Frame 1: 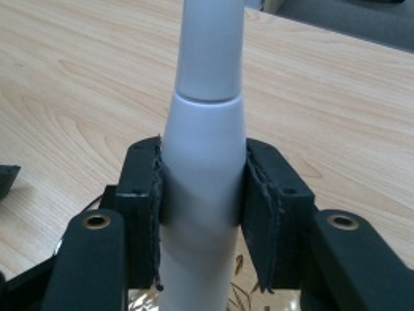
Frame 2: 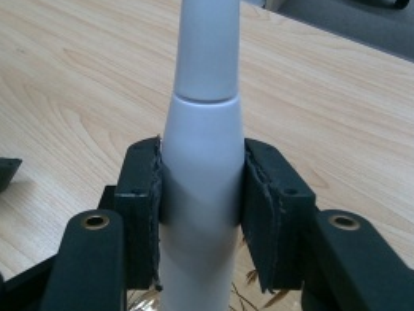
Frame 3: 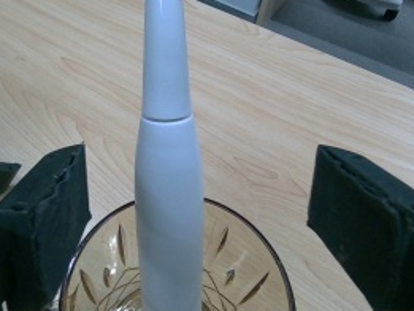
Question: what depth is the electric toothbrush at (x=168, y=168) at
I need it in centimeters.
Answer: Roughly 9.1 cm from the viewpoint.

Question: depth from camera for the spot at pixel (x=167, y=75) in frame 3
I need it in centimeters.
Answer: Depth: 8.1 cm.

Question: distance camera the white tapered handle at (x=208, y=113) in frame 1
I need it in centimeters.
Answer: Maybe 8.4 cm.

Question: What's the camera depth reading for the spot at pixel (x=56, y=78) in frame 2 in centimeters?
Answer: Somewhere near 28.2 cm.

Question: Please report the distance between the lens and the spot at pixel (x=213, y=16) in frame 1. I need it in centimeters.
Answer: Maybe 7.6 cm.

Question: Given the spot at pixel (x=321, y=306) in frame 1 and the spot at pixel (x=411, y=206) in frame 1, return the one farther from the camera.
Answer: My answer is the spot at pixel (x=411, y=206) in frame 1.

